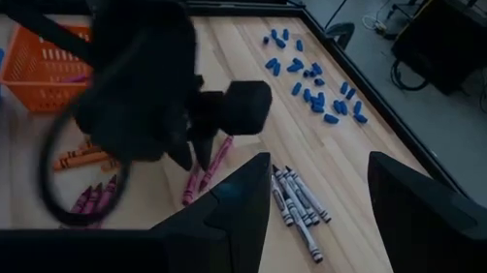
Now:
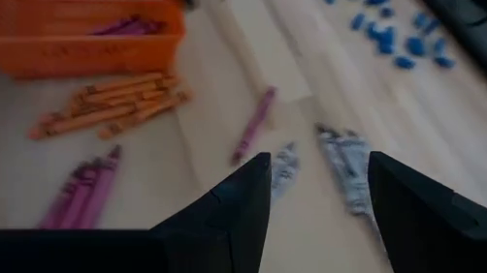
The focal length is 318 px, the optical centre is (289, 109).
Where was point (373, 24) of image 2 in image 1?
[307, 91]
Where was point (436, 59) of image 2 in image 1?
[354, 116]
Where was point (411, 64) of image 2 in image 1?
[336, 120]
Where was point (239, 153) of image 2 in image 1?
[205, 182]
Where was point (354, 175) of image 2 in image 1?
[289, 198]
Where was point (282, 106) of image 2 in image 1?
[237, 149]
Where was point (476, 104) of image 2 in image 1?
[384, 148]
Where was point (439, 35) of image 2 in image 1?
[358, 99]
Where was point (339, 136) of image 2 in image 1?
[279, 170]
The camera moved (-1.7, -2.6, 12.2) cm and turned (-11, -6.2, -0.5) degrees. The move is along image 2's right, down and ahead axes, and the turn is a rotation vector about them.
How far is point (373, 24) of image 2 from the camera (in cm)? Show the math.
Same point in image 1: (307, 91)
Lens distortion: small
With the camera's turn undone = (307, 91) rotated by (11, 6.2, 0.5) degrees = (343, 28)
Shift in x = 343 - 373 = -30 px
Pixels from centre = 343 - 289 = 54 px
Depth = (focal length · move right - pixels from centre · move ahead) / shift = (318 · (-1.7) - 54 · 12.2) / (-30) = (-540.6 - 658.8) / (-30) = -1199.4 / (-30) = 40.0 cm
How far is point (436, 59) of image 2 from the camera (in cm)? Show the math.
Same point in image 1: (354, 116)
Lens distortion: small
With the camera's turn undone = (354, 116) rotated by (11, 6.2, 0.5) degrees = (392, 54)
Shift in x = 392 - 436 = -44 px
Pixels from centre = 392 - 289 = 103 px
Depth = (focal length · move right - pixels from centre · move ahead) / shift = (318 · (-1.7) - 103 · 12.2) / (-44) = (-540.6 - 1256.6) / (-44) = -1797.2 / (-44) = 40.8 cm
